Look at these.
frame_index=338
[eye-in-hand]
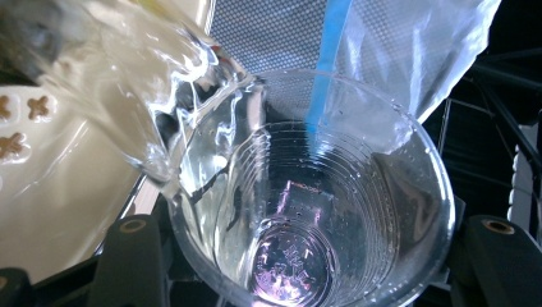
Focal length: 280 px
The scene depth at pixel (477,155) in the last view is 1141 mm.
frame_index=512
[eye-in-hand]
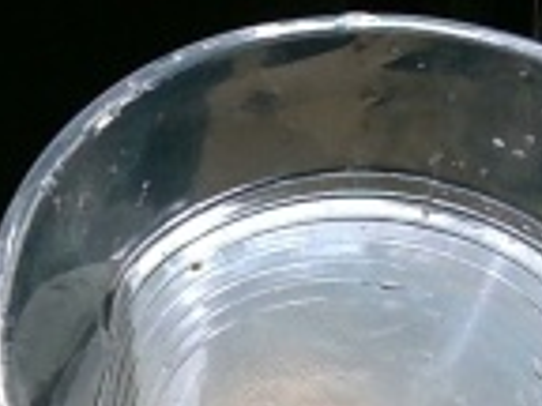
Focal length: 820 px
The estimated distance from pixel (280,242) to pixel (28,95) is 1024 mm.
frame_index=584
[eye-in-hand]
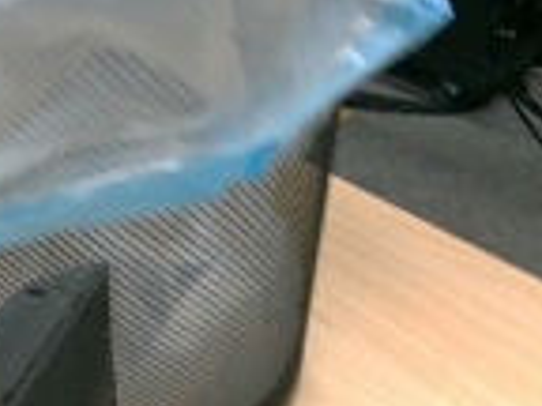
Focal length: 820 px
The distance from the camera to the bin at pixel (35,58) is 201 mm.
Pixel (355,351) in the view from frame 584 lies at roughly 439 mm from the camera.
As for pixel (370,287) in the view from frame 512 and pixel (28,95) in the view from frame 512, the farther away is pixel (28,95) in the view from frame 512.
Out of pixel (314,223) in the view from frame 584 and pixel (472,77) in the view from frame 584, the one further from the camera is pixel (472,77) in the view from frame 584.
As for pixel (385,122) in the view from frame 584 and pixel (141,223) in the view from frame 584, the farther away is pixel (385,122) in the view from frame 584.
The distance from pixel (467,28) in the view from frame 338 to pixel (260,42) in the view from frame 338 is 153 mm.
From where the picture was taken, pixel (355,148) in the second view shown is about 127 mm away.
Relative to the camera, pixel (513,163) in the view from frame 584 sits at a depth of 1665 mm.
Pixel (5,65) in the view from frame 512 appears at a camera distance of 1065 mm.
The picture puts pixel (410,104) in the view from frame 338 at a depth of 211 mm.
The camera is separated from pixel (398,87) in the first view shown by 207 mm.
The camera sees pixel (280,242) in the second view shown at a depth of 132 mm.
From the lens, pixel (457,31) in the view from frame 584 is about 1730 mm away.
